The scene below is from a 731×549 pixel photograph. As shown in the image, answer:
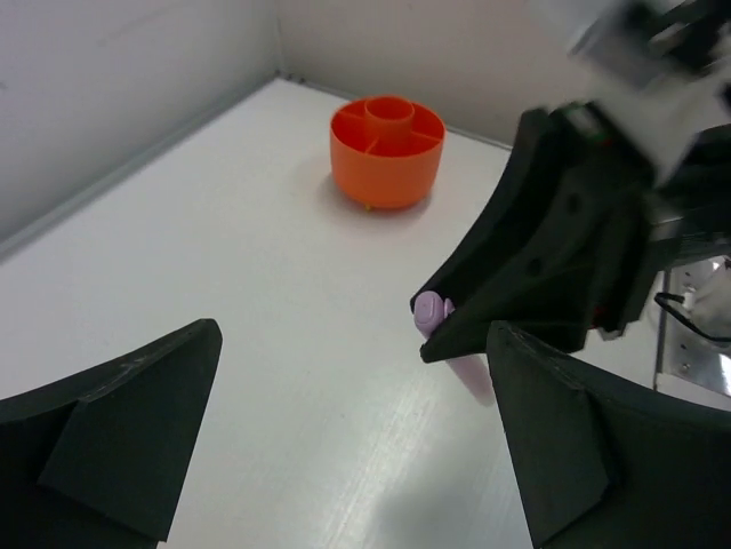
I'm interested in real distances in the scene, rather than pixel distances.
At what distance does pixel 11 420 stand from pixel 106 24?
689 millimetres

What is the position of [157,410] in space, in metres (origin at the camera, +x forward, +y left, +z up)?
(0.108, 0.052, -0.032)

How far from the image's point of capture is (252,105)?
0.761m

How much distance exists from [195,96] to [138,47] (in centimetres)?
12.7

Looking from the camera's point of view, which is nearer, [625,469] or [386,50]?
[625,469]

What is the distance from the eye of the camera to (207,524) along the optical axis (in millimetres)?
345

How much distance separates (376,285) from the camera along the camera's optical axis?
0.514m

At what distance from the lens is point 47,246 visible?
52.5 centimetres

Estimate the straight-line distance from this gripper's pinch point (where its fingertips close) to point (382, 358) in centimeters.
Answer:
30.8

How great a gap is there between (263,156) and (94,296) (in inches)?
12.18

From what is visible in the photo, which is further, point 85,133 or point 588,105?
point 85,133

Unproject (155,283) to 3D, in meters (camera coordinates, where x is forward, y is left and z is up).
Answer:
(0.498, 0.239, -0.003)

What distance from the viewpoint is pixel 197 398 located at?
13.3 cm

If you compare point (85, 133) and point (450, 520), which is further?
point (85, 133)

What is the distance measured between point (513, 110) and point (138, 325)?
0.671 m

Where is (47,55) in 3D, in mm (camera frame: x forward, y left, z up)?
(533, 388, 271)

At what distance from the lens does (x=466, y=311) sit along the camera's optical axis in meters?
0.215

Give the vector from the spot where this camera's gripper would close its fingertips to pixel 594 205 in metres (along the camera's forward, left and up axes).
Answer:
(0.003, -0.084, 0.042)

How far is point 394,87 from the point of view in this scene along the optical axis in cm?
84.1

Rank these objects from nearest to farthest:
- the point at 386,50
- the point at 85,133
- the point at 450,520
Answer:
the point at 450,520
the point at 85,133
the point at 386,50

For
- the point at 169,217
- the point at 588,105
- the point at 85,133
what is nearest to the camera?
the point at 588,105

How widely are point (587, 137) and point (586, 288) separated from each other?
6.4 cm

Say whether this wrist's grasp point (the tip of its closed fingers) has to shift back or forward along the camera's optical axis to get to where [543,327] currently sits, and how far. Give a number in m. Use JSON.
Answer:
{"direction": "forward", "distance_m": 0.064}

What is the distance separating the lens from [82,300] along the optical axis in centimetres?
47.7

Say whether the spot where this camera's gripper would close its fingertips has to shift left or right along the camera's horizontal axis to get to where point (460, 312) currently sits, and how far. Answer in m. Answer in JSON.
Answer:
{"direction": "right", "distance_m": 0.051}

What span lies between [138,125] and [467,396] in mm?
615

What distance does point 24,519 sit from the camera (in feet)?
0.229
